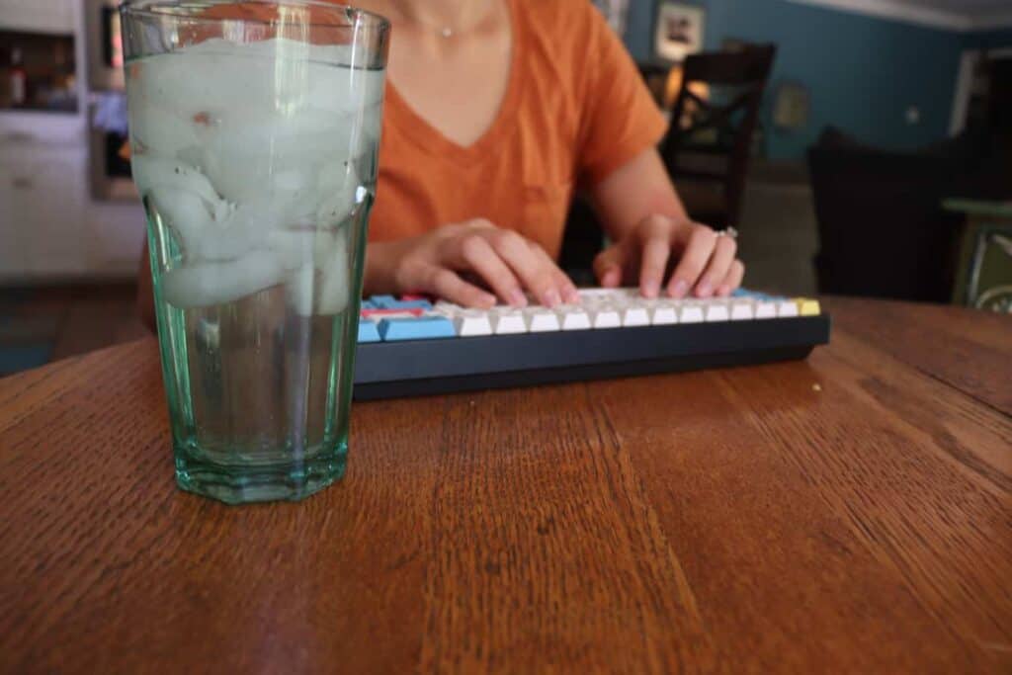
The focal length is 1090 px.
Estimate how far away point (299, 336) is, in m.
0.444
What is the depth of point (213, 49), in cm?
41.6
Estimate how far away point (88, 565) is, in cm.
40.0
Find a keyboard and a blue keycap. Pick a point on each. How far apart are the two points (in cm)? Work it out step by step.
Keyboard: pixel (573, 341), depth ≈ 60.3 cm
Blue keycap: pixel (416, 329), depth ≈ 56.5 cm
Difference across the image ≈ 8.4 cm
Depth difference = 60.3 − 56.5 = 3.8 cm
Straight-line distance = √(difference across the image² + depth difference²) = √(8.4² + 3.8²) = 9.2 cm
